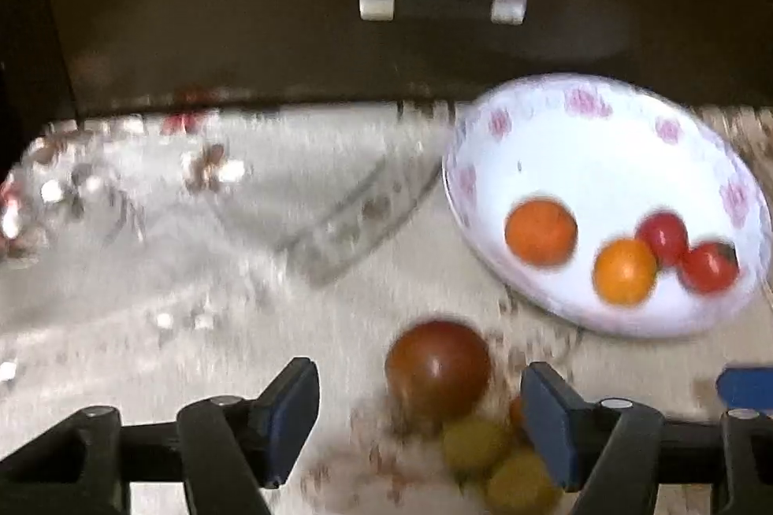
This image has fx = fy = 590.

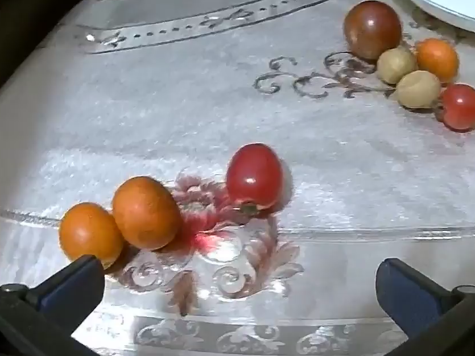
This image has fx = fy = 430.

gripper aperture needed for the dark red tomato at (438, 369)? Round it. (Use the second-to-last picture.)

I'd put it at 4 cm.

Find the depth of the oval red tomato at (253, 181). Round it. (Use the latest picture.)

The oval red tomato at (253, 181) sits about 20 cm away.

